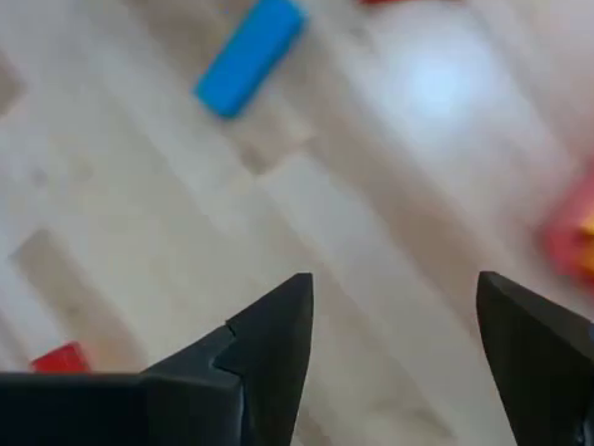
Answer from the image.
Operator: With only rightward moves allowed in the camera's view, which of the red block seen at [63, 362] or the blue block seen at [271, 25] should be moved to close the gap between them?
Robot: the red block
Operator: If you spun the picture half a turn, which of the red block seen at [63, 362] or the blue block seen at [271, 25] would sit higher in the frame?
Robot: the red block
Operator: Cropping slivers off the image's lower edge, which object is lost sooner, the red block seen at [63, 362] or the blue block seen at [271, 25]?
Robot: the red block
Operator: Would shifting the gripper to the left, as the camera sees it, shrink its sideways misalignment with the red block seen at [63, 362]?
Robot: yes
